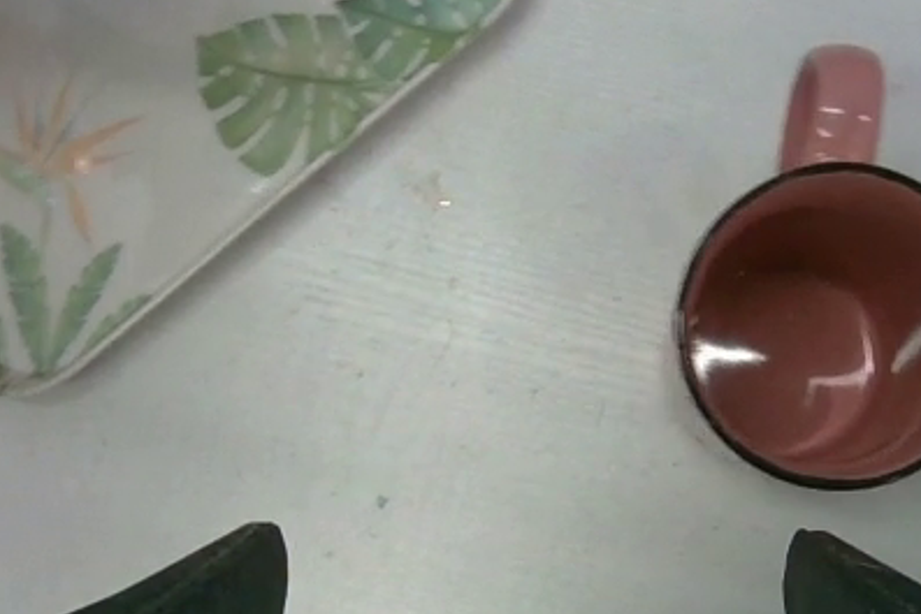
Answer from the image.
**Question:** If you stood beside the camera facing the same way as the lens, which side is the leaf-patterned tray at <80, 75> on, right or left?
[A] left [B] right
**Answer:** A

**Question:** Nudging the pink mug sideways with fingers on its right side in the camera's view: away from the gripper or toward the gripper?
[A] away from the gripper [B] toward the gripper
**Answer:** B

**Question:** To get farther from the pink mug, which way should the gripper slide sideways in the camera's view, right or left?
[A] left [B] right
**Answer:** A

